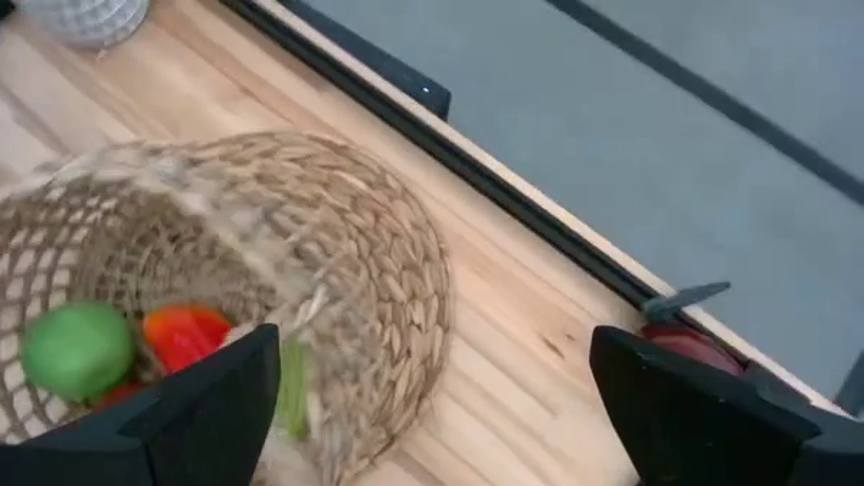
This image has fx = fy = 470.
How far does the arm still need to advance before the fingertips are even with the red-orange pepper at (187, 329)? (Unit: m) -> Approximately 0.244 meters
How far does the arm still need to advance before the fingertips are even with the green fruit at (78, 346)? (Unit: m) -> Approximately 0.225 meters
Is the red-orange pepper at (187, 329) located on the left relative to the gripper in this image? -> Yep
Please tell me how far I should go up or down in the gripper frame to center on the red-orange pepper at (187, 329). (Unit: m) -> Down 0.131 meters
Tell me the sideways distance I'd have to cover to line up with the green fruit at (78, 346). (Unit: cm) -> Left 26.6 centimeters
